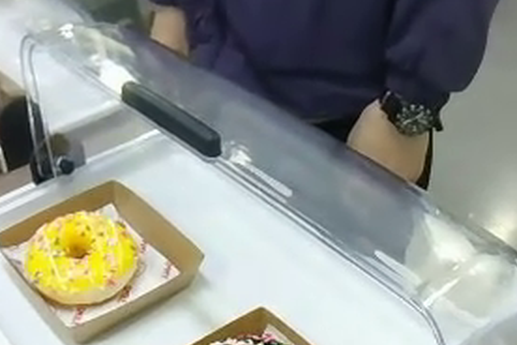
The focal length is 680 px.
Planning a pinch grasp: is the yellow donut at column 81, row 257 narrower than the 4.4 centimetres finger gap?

no

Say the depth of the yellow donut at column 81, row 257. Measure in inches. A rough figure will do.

It's 22 inches away.

